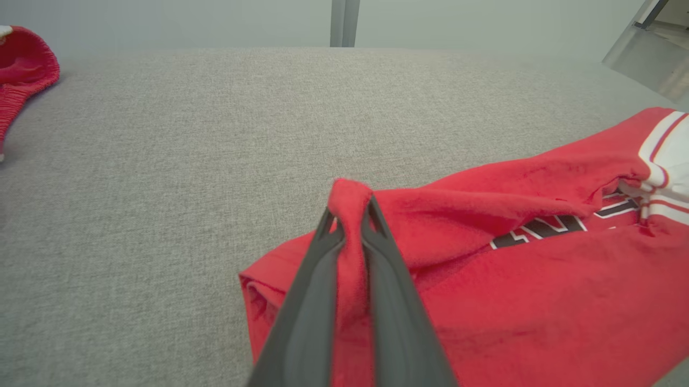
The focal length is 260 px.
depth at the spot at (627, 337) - 13.0 cm
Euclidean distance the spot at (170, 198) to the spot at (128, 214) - 2.3 cm
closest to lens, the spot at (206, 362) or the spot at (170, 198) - the spot at (206, 362)
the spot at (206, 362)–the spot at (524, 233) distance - 19.1 cm
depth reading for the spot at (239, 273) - 12.3 cm
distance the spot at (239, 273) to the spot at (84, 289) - 7.7 cm
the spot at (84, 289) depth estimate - 12.0 cm
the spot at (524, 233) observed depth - 16.8 cm
